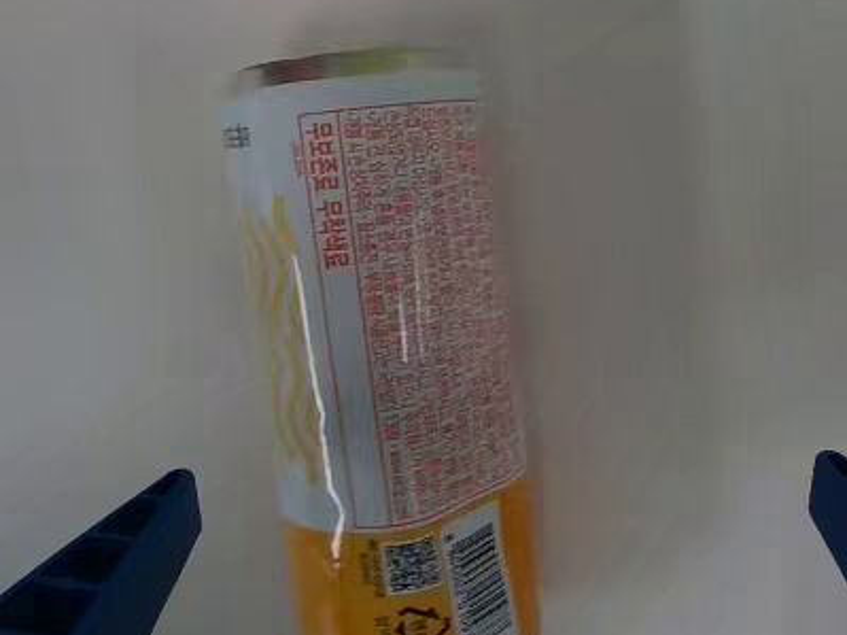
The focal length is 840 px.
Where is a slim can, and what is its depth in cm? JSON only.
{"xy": [393, 391], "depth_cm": 15.2}
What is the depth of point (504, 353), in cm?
16.9
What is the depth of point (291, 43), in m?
0.199
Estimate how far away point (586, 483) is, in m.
0.200
